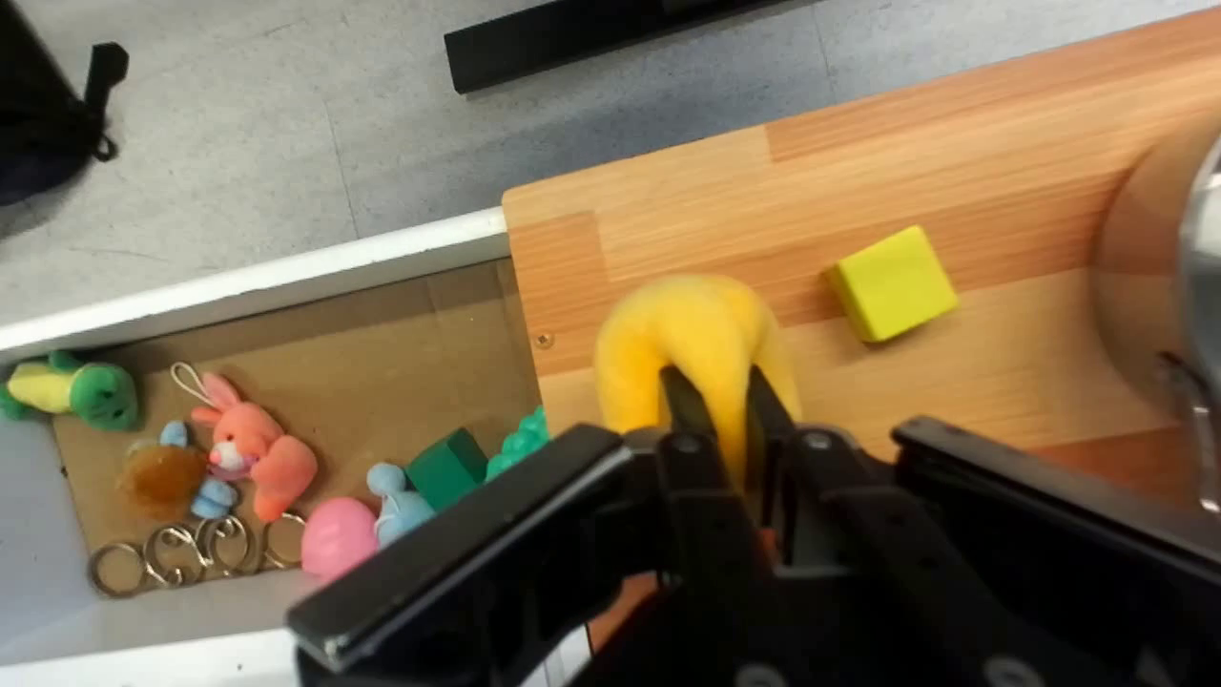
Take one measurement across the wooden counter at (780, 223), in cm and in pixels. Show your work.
True size ≈ 21.9 cm
Edges: (502, 202), (1175, 254)
Size in pixels = √((1175 - 502)² + (254 - 202)²) = 675 px
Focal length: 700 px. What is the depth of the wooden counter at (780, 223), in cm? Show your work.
Depth = focal length × true size / size in pixels = 700 × 21.9 / 675 = 22.7 cm
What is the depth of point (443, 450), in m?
0.371
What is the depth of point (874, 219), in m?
0.256
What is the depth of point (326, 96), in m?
0.896
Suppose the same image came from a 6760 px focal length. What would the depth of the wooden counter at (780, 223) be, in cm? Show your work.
Depth = focal length × true size / size in pixels = 6760 × 21.9 / 675 = 219.3 cm
